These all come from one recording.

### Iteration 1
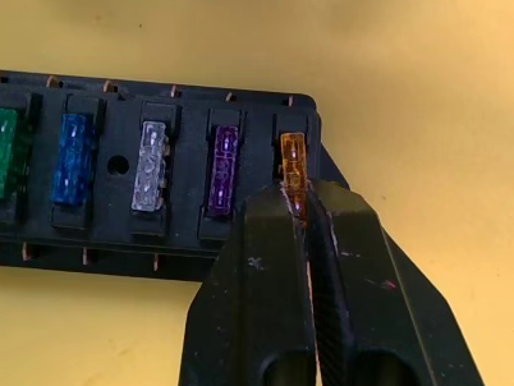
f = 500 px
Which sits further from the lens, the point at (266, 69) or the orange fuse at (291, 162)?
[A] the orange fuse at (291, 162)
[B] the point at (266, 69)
[B]
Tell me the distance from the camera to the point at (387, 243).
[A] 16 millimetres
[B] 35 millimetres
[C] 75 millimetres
[C]
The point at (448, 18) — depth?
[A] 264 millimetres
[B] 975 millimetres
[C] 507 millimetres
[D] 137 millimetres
[D]
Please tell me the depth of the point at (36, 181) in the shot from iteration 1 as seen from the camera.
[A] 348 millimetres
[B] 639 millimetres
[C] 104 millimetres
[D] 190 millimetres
[C]
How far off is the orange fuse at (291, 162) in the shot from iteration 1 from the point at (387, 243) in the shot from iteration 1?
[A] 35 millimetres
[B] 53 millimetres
[A]

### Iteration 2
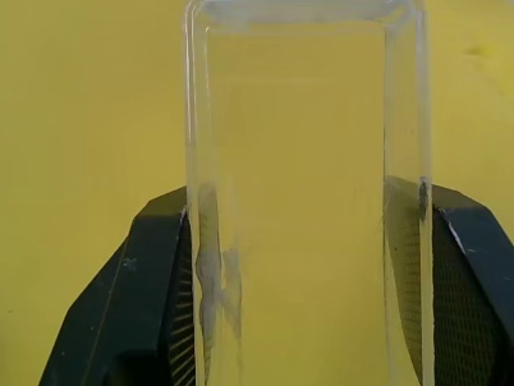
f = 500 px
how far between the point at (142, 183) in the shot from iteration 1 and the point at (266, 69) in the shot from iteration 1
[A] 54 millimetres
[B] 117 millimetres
[A]
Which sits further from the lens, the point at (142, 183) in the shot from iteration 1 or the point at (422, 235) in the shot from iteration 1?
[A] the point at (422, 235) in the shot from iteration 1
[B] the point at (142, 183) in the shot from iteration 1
[A]
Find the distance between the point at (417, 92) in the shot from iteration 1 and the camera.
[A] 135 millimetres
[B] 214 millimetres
[A]
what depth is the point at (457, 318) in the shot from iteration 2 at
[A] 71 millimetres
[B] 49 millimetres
[A]
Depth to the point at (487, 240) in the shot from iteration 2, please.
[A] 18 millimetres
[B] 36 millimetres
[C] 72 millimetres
[C]
